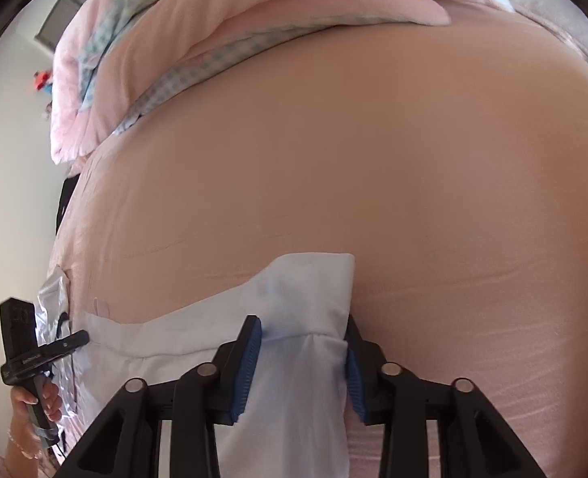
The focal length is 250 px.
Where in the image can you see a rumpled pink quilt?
[180, 48]

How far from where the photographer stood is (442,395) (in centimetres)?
5.8

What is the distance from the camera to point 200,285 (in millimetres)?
165

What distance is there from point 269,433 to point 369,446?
0.050 m

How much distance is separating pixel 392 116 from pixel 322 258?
11.2 cm

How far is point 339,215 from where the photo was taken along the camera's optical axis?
0.137 m

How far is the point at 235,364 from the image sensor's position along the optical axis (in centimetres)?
7.7

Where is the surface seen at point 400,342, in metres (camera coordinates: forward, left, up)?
(0.097, -0.048, -0.046)

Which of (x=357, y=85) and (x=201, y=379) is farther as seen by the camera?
(x=357, y=85)

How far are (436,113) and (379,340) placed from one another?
0.147 m

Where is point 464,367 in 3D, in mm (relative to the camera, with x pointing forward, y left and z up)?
(79, -74, -54)

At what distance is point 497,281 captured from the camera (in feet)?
0.281

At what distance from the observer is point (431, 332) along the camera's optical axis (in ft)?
0.305

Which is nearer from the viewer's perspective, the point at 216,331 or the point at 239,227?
the point at 216,331

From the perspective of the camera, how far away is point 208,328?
0.141 meters

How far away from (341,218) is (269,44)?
305 mm

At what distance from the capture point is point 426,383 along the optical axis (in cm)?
6.6

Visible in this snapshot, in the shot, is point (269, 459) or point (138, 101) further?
point (138, 101)
